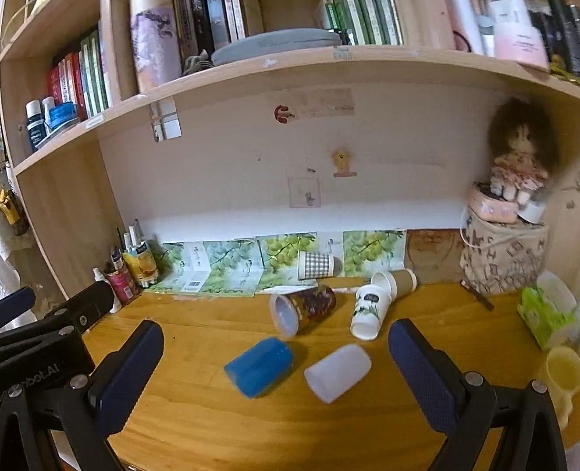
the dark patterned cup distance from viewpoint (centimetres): 47.4
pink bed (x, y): no pink bed in this image
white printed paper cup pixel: (370,311)
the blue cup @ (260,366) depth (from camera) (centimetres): 38.4
